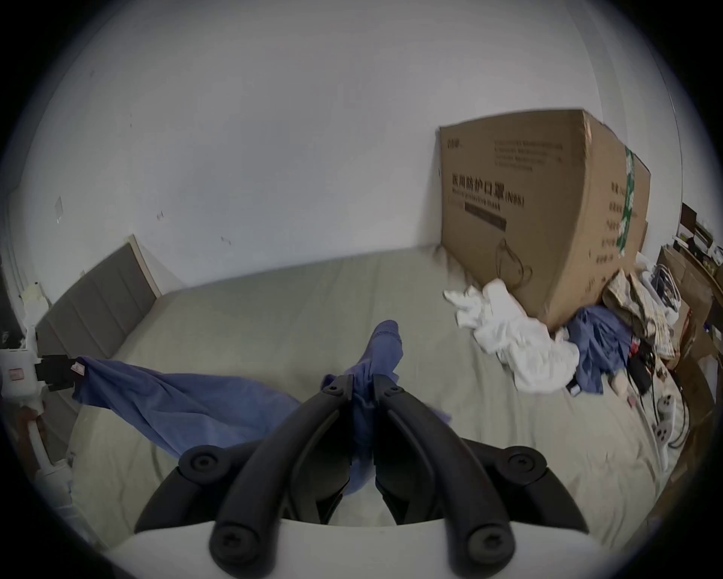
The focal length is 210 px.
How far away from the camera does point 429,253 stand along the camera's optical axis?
81.9 cm

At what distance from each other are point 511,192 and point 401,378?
1.584 feet

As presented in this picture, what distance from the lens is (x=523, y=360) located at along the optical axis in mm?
317

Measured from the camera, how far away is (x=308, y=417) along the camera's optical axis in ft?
0.230

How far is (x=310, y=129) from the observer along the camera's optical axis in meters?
0.610

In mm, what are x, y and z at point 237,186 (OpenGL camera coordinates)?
(-483, 405, -687)

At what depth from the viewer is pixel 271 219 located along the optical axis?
781 mm

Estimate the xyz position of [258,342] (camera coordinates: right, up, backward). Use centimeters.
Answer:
(-26.0, -13.2, -49.1)

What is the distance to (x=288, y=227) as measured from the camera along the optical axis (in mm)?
804

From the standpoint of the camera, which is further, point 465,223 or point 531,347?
point 465,223

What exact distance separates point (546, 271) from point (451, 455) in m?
0.464

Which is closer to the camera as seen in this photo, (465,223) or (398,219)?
(465,223)

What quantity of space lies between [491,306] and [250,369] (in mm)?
575

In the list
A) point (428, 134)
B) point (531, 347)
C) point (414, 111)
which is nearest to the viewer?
point (531, 347)

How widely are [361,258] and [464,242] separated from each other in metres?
0.392

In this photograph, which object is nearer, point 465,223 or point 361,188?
point 465,223

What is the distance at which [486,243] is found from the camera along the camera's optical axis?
0.548 metres

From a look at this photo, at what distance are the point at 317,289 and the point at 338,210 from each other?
13.17 inches

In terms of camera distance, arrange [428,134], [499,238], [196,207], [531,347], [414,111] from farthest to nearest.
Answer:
[196,207]
[428,134]
[414,111]
[499,238]
[531,347]

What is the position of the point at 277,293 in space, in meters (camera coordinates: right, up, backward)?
(-0.281, -0.009, -0.686)

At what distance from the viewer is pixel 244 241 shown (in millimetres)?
811

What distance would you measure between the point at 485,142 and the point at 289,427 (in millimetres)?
667

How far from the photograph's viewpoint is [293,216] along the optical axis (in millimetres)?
785
